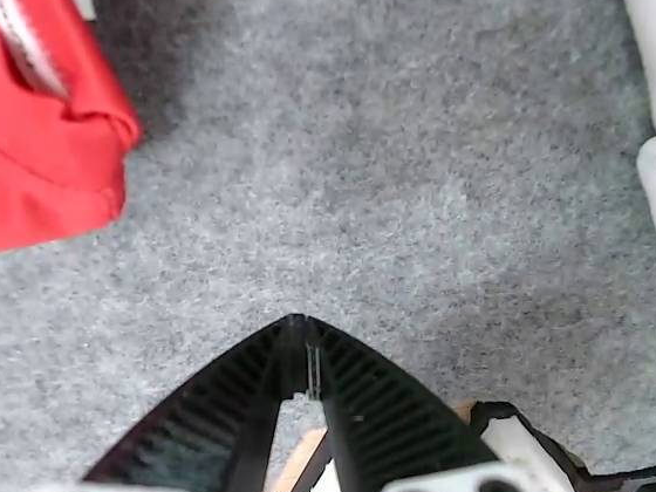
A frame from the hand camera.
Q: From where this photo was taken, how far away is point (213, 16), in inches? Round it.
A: 5 in
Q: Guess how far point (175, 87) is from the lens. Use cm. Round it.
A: 13 cm
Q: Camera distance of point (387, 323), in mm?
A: 173 mm
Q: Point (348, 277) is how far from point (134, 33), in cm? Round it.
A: 9 cm
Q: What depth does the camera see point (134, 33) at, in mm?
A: 124 mm
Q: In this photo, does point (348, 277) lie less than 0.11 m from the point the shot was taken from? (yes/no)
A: No
